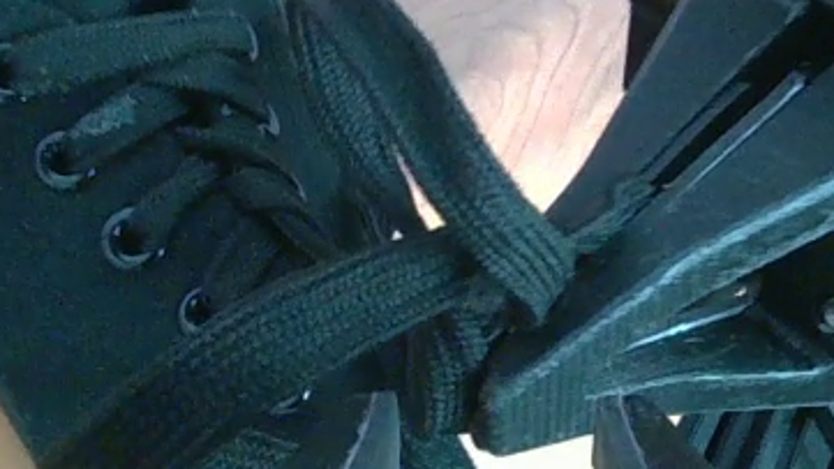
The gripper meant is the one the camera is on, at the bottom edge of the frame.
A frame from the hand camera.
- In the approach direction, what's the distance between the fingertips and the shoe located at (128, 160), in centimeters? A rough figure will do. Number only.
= 6
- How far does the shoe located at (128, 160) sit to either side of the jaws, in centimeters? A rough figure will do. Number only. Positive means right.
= -6
